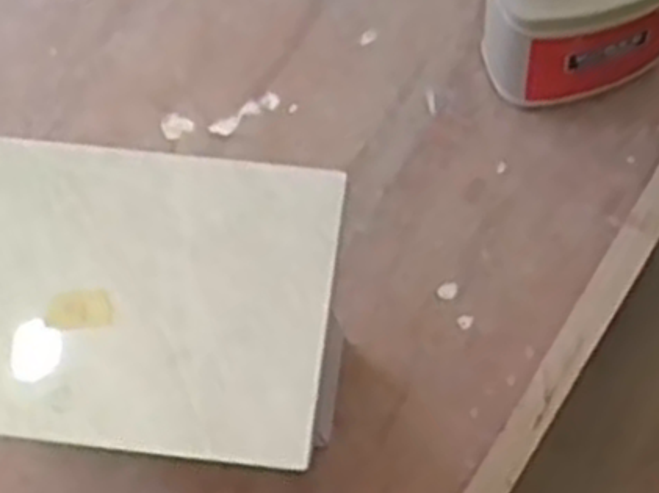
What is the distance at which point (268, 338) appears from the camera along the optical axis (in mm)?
691

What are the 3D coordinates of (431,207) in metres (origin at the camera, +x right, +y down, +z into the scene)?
(0.099, -0.038, 1.056)

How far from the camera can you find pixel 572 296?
3.295ft

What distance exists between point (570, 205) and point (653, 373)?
396 millimetres

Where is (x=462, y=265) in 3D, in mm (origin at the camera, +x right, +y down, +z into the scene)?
(127, 18, 1038)

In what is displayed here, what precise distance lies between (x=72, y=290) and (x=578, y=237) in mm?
496

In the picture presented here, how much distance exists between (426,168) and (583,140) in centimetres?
15.4

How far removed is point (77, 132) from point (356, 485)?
449 millimetres

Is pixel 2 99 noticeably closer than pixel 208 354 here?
No

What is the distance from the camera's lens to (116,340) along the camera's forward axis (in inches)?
27.89

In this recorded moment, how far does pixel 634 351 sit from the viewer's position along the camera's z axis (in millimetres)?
1324

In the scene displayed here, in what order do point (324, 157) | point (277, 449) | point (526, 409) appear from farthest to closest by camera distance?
point (324, 157), point (526, 409), point (277, 449)

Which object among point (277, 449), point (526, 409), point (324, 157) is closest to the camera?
point (277, 449)

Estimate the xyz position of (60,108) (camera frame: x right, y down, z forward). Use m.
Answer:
(-0.270, -0.138, 1.117)

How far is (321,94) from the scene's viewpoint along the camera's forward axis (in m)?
1.102

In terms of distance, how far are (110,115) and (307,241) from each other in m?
0.468

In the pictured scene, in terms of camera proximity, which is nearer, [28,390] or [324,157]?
[28,390]

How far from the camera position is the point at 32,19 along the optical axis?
1148 millimetres

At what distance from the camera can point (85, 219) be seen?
0.734 m

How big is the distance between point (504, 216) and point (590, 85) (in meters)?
0.146

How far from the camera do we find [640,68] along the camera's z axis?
102.4cm

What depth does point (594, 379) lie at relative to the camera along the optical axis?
1317 millimetres

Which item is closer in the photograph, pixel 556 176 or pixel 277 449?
pixel 277 449
